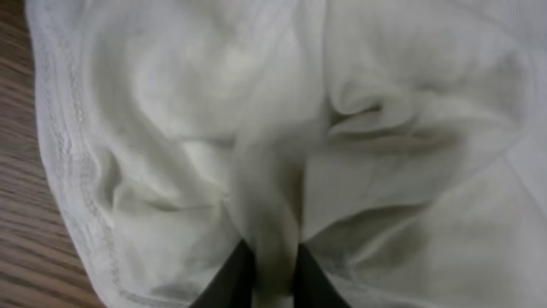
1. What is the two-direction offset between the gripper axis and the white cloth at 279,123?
Right: 0.1 inches; up: 1.6 inches.
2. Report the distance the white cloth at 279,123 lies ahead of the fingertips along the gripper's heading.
0.7 inches.
